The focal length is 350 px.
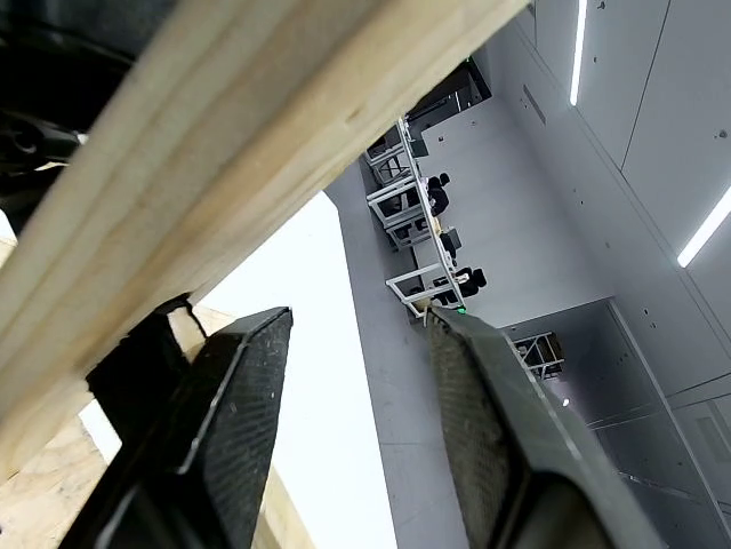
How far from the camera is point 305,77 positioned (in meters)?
0.06

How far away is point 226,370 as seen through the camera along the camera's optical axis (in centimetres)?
6.9

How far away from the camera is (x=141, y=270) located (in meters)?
0.06

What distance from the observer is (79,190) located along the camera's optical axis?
67 mm

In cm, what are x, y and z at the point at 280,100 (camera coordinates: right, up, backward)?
(-1.5, 3.6, -6.3)

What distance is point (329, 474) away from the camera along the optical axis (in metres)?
0.41

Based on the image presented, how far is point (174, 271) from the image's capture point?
0.223 feet

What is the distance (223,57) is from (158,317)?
0.05 meters

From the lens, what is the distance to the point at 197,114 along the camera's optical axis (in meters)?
0.07

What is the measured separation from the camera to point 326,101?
0.07 m

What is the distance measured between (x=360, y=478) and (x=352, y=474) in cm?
2.2

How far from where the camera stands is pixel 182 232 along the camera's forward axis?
6.6 cm

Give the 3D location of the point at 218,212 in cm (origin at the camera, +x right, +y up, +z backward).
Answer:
(-2.8, 1.7, -6.9)

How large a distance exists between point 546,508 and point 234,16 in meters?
0.11

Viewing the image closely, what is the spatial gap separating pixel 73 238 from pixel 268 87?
1.81 inches

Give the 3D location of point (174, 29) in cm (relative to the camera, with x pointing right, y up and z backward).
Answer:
(-3.3, 4.8, -6.1)

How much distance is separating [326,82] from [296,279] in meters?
0.46
